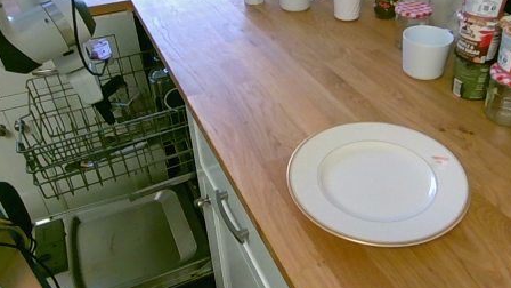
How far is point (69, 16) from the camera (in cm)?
79.9
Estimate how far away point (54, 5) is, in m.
0.799
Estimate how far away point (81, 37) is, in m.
0.823
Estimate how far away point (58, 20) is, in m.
0.791
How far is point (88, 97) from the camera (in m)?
0.912
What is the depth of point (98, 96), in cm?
92.1
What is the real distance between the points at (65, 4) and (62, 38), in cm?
6.4
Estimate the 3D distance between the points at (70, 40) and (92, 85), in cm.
12.3
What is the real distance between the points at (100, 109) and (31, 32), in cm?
26.9
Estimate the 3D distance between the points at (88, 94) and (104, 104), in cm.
9.2
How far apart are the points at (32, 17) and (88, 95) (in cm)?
19.2
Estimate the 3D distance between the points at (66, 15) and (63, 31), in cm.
3.0
